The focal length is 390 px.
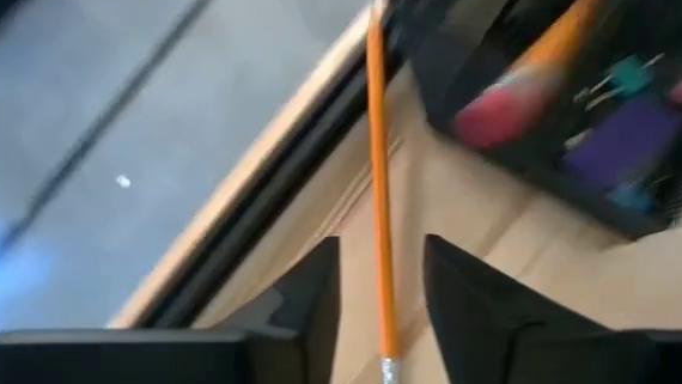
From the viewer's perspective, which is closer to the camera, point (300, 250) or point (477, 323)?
point (477, 323)

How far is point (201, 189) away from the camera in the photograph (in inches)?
51.44

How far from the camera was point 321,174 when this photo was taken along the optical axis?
21.0 centimetres

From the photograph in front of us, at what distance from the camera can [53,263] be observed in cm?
146.1

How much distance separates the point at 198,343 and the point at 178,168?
1441 mm

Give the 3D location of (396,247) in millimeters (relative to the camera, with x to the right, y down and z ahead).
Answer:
(27, 27, 190)

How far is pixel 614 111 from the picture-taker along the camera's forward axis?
0.16m

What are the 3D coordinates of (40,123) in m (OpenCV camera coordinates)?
(-1.279, -0.291, 1.664)

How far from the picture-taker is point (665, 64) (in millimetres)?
157

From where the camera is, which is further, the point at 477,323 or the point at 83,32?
the point at 83,32

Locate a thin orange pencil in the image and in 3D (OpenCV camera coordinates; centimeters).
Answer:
(379, 209), at (1.8, 0.8, 18.3)

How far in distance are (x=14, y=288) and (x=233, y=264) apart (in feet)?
5.83

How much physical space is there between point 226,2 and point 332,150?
1.51m

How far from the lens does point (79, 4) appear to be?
5.830 ft

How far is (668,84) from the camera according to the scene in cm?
15.5

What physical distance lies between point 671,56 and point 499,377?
171 millimetres

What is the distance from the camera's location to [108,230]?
1.41 metres

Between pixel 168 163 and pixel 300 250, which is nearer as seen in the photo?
pixel 300 250

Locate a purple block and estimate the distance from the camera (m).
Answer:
[637,138], 0.155 m
